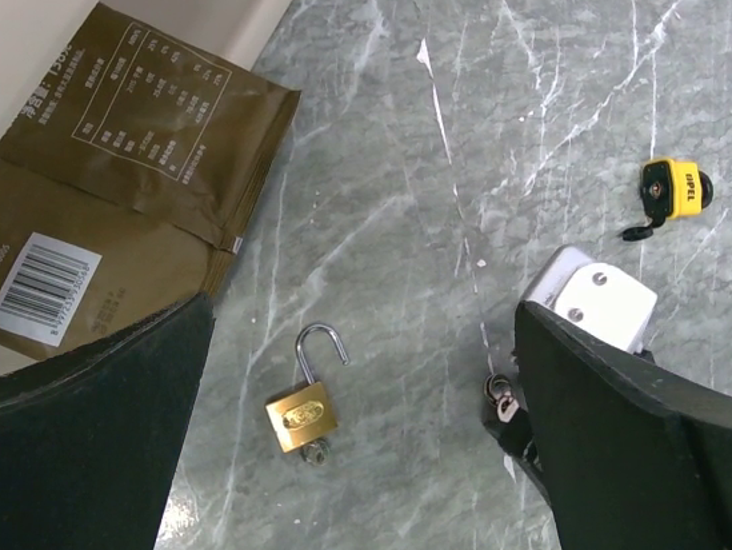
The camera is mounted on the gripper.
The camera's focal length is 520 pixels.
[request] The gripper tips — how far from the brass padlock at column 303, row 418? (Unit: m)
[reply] About 0.196 meters.
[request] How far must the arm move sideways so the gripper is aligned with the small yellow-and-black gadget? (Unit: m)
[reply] Right 0.232 meters.
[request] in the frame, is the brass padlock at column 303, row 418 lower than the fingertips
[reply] Yes.
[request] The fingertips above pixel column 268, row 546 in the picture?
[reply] Yes.
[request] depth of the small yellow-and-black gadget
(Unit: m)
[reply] About 0.405 meters.
